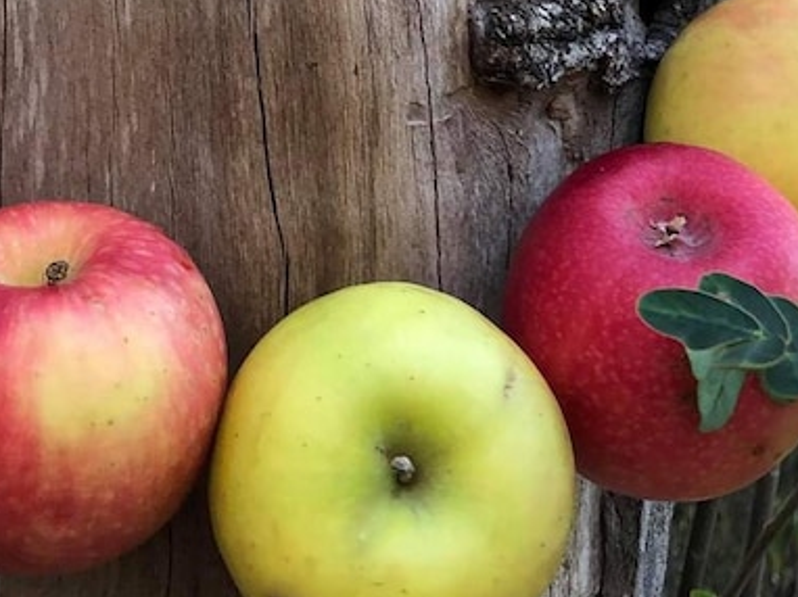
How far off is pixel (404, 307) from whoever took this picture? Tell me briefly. Approximately 15.9 in.
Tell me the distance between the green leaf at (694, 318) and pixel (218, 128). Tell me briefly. The distance is about 4.4 in.
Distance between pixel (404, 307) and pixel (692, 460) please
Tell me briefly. Somewhere around 2.6 in.
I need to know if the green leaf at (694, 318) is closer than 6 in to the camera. Nope
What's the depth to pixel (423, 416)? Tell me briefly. The camera is 15.6 in from pixel (423, 416).
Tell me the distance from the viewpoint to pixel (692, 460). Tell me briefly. Around 16.2 in.
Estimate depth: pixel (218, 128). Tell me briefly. Maybe 17.3 in.
